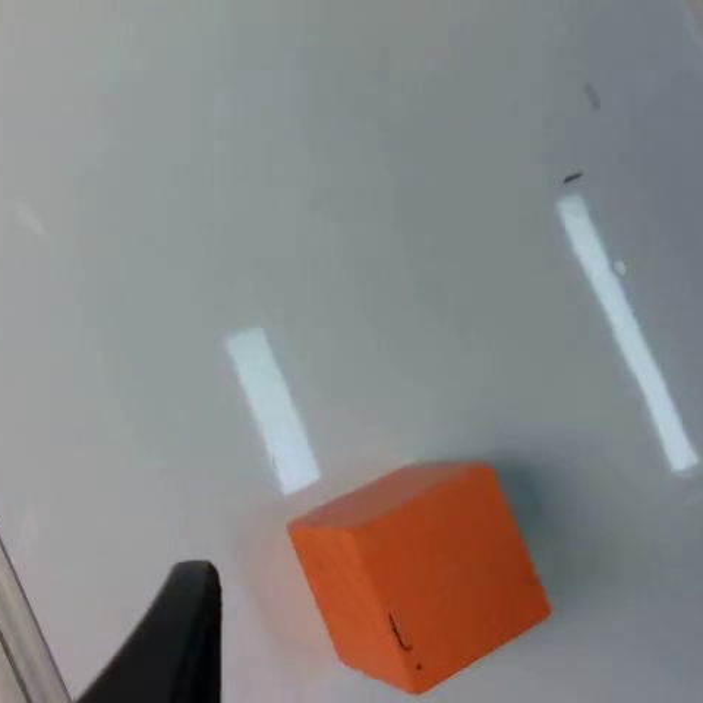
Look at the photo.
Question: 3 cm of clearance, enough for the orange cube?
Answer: no

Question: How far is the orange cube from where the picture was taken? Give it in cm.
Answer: 25.7 cm

